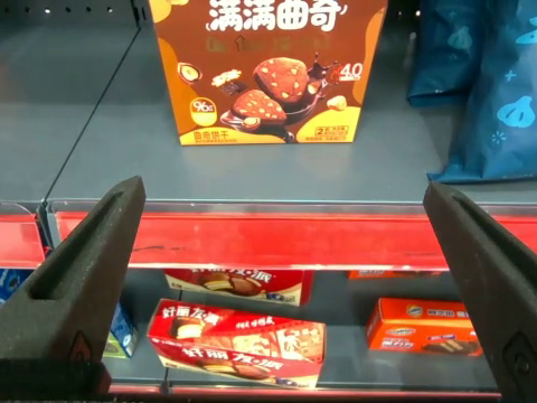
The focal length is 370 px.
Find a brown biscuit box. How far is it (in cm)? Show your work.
Pixel: (266, 59)
Opposite edges: (165, 72), (369, 72)
Span in pixels = 369 − 165 = 204 px
Physical span ≈ 12.8 cm
Distance from the camera = focal length × physical span ÷ span in pixels = 370 × 12.8 ÷ 204 = 23.2 cm
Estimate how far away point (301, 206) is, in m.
0.236
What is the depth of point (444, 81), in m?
0.300
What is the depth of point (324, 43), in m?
0.213
